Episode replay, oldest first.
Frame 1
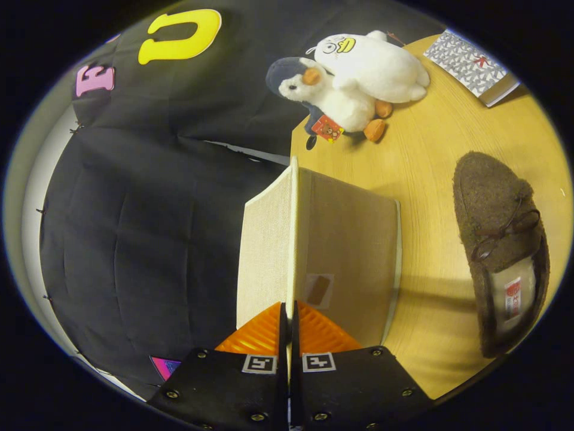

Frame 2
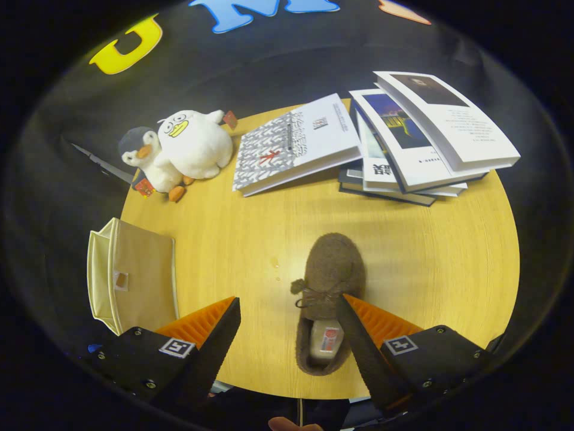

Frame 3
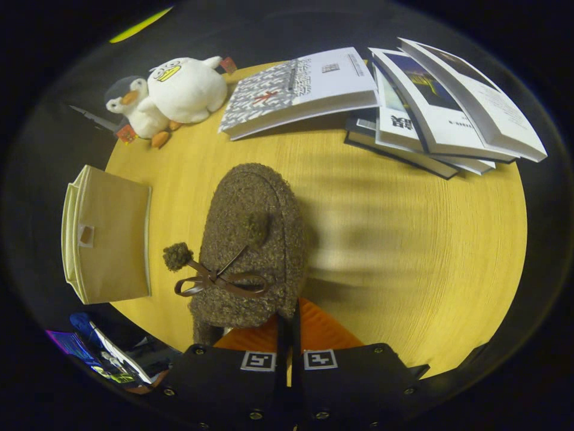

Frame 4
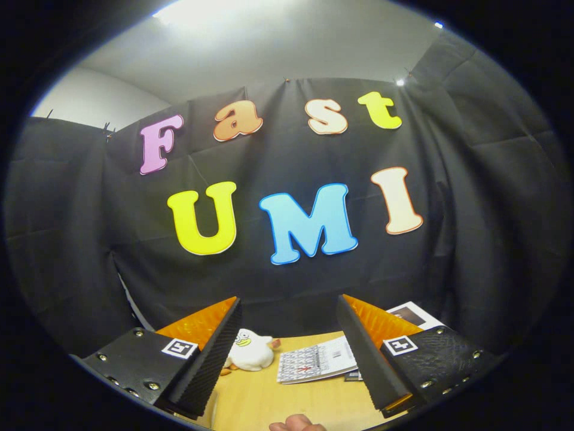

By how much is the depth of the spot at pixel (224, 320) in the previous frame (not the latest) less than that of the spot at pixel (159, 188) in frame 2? 318 mm
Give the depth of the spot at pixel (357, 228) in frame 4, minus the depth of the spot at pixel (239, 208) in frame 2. 321 mm
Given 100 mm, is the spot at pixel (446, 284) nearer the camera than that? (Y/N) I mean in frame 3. N
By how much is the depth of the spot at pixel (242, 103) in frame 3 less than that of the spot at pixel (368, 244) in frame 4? 422 mm
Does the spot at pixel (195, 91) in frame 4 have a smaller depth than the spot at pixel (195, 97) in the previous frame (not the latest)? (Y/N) N
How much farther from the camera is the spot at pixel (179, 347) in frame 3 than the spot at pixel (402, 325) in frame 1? 87 mm
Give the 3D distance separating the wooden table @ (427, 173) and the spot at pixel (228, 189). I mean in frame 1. 824 mm
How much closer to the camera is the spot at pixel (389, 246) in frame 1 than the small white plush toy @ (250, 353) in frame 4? 212 mm
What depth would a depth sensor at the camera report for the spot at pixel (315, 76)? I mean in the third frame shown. 208 mm
